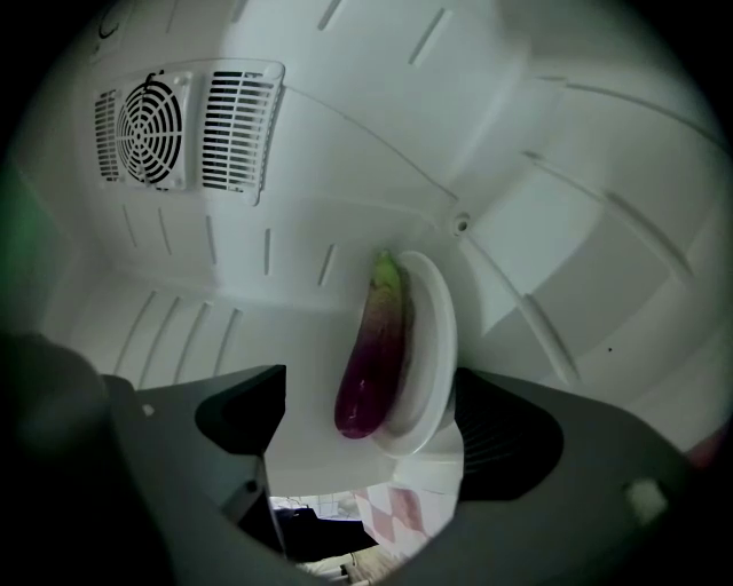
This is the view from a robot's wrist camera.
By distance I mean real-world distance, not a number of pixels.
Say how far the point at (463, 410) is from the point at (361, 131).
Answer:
They're about 193 mm apart.
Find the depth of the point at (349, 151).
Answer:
Depth: 103 mm.
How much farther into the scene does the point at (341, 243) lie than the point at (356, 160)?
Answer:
Approximately 51 mm.
